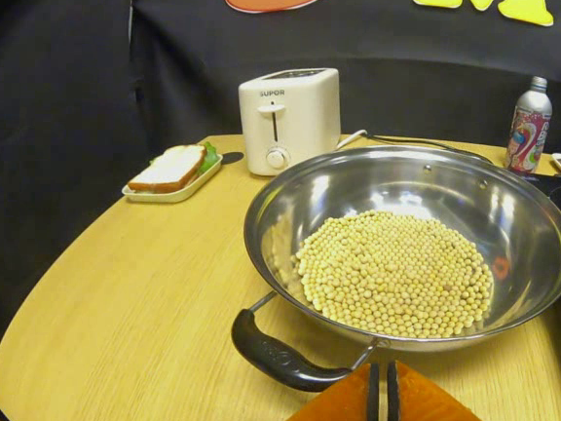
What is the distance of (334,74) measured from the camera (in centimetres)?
45.1

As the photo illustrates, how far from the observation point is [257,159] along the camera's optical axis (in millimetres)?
426

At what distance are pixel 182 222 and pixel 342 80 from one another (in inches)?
19.75

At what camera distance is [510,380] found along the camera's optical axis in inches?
5.15

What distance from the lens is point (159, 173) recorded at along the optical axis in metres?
0.435

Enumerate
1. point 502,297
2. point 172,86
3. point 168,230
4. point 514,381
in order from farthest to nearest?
point 172,86 > point 168,230 > point 502,297 > point 514,381

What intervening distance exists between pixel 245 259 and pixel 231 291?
0.045 m

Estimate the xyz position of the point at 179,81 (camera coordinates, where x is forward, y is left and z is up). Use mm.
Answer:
(720, 290, 368)

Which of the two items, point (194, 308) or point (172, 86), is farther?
point (172, 86)

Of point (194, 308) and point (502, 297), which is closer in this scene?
point (502, 297)

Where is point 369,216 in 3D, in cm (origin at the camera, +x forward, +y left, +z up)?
(28.3, -8.3, -0.6)

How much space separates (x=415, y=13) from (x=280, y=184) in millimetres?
599

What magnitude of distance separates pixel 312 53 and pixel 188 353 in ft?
2.238

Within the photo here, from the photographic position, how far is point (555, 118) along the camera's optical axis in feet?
1.603

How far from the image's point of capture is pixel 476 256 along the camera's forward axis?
0.720 ft

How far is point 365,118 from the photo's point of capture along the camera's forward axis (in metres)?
0.668

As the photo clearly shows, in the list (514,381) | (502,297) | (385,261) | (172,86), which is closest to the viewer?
(514,381)

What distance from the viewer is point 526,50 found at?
1.481 ft

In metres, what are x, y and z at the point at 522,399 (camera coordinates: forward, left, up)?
(0.115, -0.138, -0.136)

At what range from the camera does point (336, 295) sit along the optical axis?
0.214 metres

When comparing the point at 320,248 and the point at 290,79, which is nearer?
the point at 320,248

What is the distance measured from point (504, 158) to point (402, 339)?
19.24 inches

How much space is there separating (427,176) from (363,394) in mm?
243
